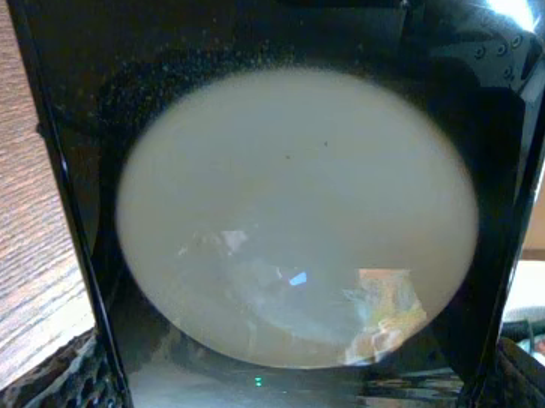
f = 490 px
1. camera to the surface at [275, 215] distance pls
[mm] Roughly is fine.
about 80 mm
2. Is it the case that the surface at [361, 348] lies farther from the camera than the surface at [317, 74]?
yes
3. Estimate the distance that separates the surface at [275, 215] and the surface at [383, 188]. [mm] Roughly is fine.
about 18 mm
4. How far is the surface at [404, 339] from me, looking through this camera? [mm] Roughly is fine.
about 90 mm
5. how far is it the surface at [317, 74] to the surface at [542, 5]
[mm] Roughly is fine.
about 31 mm
